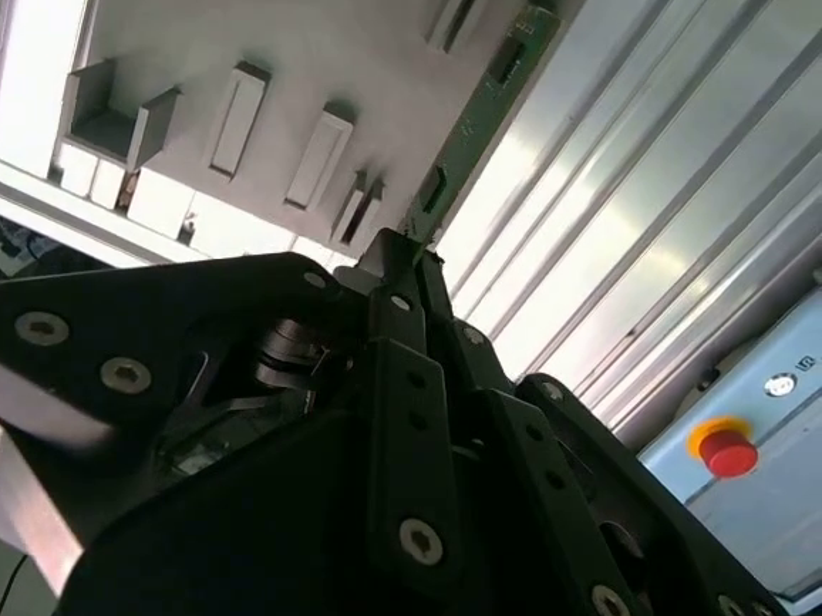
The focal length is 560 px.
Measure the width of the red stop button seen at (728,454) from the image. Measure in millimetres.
28 mm

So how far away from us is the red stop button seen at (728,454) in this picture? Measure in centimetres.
33.4 cm

